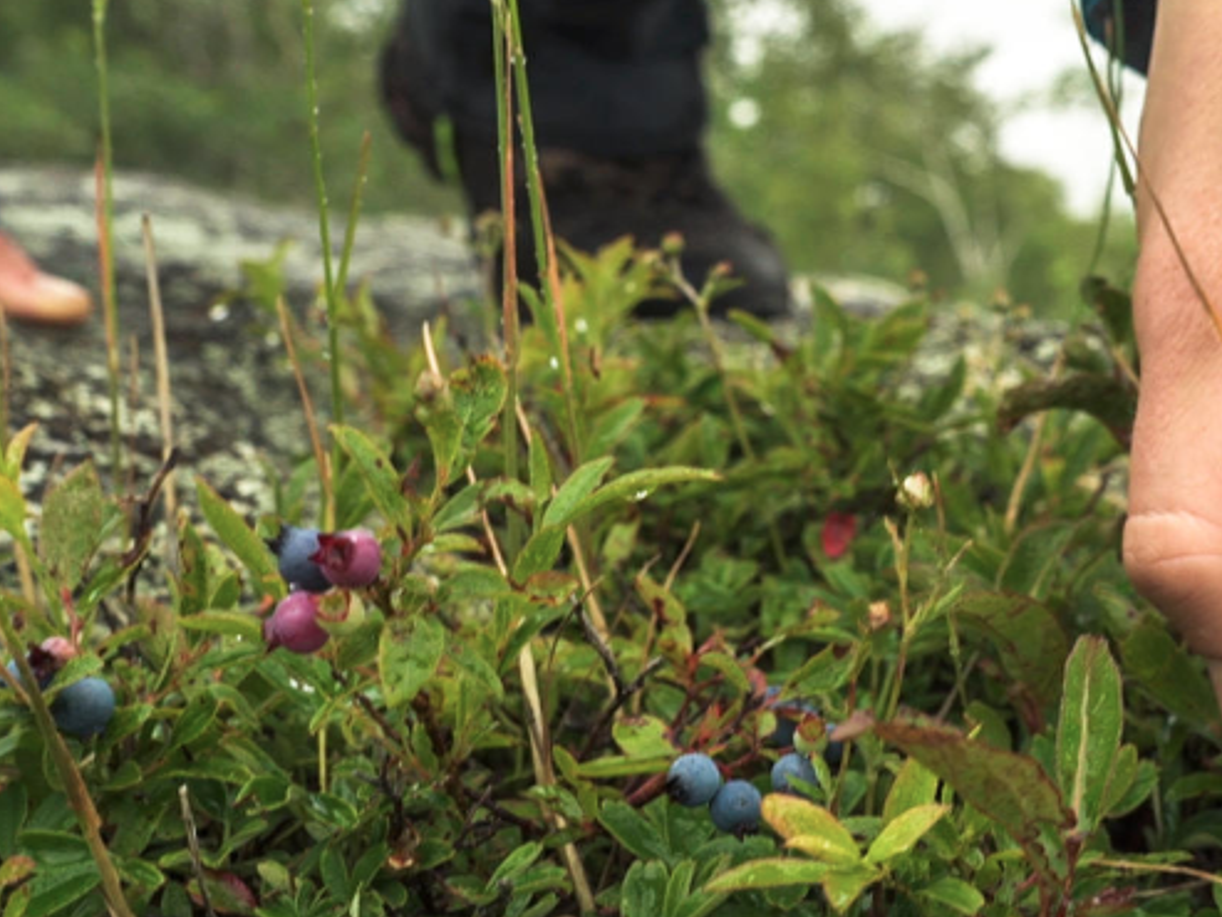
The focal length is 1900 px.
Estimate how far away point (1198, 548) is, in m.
0.355
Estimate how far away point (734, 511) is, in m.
0.504
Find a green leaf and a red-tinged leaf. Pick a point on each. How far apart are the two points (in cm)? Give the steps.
Green leaf: pixel (1086, 729), depth ≈ 32.2 cm
Red-tinged leaf: pixel (982, 776), depth ≈ 30.1 cm
Gap in the image plane ≈ 2.0 cm
Depth gap = 32.2 − 30.1 = 2.1 cm
Total distance = √(gap in the image plane² + depth gap²) = √(2.0² + 2.1²) = 2.9 cm
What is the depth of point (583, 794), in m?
0.348
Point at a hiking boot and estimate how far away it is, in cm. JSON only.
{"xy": [603, 201], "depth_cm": 95.2}
